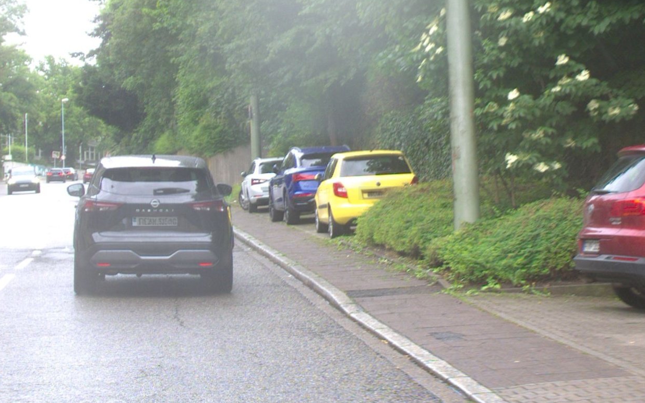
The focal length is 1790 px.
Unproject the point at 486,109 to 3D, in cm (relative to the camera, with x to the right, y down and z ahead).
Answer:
(192, -108, 2105)

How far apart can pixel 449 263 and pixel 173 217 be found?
3407 mm

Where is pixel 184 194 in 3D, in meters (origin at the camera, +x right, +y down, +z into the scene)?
(-1.50, -0.07, 19.49)

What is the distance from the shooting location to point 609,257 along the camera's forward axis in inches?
667

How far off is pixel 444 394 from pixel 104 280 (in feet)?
26.6

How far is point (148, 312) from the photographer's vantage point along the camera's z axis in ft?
62.8

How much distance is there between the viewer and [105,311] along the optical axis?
61.8ft

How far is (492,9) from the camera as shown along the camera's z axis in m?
21.2

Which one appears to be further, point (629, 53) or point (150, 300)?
point (629, 53)

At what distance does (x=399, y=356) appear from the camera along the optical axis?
1470cm

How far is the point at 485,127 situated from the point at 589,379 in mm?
8972

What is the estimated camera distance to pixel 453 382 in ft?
41.5

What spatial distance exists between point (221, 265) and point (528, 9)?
4.86 metres

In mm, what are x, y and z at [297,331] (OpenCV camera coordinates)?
(-230, 1193, 16587)

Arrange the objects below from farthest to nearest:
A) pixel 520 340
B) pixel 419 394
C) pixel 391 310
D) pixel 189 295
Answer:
pixel 189 295 > pixel 391 310 > pixel 520 340 > pixel 419 394

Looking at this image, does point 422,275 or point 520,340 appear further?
point 422,275

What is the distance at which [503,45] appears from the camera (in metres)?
21.5

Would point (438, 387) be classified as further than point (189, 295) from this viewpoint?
No

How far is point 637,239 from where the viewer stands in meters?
16.4

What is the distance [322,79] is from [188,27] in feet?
89.2

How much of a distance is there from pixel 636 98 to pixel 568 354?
7877mm

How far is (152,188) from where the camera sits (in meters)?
19.5

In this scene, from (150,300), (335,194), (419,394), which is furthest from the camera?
(335,194)
